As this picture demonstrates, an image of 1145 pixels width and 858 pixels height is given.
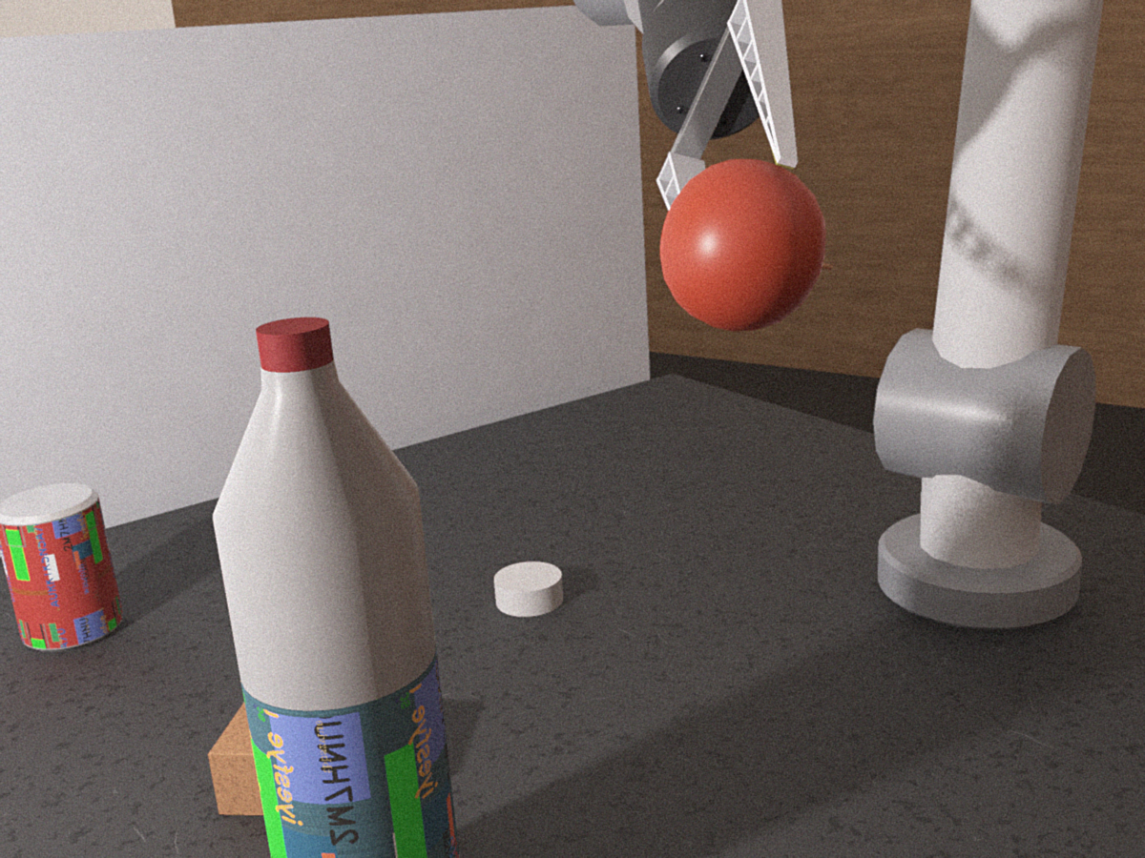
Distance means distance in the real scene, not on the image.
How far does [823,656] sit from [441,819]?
35.5 centimetres

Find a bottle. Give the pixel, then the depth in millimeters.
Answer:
(333, 618), 490 millimeters

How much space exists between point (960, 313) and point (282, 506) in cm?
52.5

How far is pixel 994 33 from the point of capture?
78.6cm

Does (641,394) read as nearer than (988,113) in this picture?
No

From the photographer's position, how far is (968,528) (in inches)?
33.34

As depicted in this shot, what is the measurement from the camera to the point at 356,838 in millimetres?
524

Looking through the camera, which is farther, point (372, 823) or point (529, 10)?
point (529, 10)

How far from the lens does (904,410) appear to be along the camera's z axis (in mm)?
840

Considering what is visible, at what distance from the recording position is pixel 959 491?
841 millimetres

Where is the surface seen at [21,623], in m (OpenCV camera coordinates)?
(-0.412, 0.146, 0.892)

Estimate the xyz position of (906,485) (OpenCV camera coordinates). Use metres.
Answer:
(0.308, 0.052, 1.098)

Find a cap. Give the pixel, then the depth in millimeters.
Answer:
(529,588), 898 millimeters

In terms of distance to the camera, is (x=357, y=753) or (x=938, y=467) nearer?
(x=357, y=753)

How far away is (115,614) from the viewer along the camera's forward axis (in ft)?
3.007

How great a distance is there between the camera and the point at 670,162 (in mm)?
682

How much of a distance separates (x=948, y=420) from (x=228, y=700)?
1.736ft

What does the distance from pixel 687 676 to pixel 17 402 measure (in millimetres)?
691

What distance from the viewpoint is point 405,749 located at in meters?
0.524
